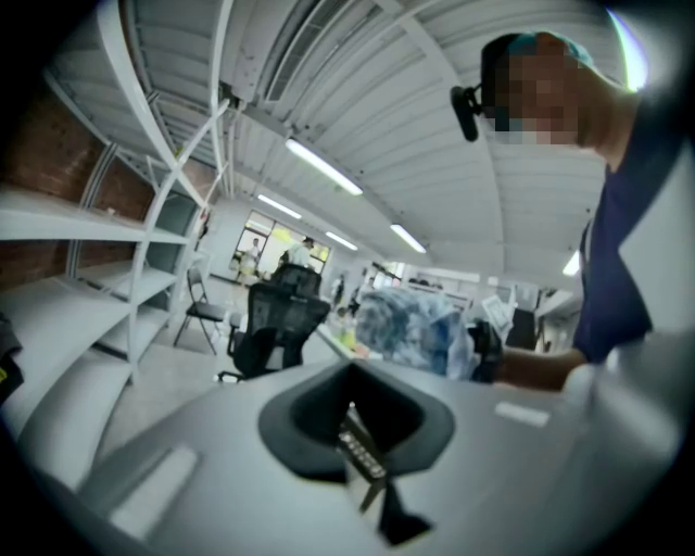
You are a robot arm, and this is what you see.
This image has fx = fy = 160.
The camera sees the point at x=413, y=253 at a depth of 4.34 metres.
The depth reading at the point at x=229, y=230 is 4.02 metres.
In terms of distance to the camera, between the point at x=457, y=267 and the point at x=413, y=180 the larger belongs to the point at x=457, y=267.
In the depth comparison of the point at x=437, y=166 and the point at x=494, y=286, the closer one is the point at x=437, y=166.
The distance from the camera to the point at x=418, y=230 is 3.32 metres.
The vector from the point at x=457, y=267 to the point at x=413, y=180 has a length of 2.83 metres.
